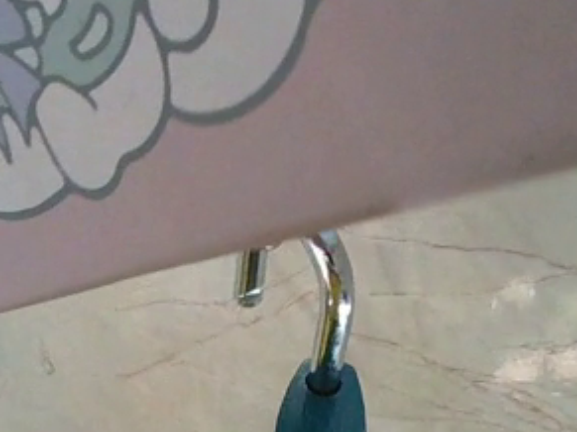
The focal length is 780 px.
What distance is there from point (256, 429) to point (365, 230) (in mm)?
66

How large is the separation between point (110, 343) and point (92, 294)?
0.048ft

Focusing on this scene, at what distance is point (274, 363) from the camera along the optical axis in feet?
0.578

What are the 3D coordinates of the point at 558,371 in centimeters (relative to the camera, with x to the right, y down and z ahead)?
(4.7, 2.7, 13.5)

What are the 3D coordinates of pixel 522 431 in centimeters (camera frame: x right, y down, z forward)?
(4.3, 4.0, 14.4)

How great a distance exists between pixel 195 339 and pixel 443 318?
0.224 feet

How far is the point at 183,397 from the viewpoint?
0.655 ft

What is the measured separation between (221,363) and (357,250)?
0.178 feet

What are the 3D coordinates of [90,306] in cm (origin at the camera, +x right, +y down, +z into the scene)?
(-5.3, 2.4, 21.0)

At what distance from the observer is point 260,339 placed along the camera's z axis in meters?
0.176

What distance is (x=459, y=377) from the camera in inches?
5.83

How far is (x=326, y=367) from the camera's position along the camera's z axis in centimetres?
10.2

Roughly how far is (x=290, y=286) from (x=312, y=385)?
63mm

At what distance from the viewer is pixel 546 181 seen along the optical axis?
12.5 centimetres

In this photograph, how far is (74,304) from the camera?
214mm

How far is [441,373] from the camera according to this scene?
15.0cm

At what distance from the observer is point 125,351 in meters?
0.207

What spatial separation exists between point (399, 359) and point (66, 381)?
11.7 centimetres
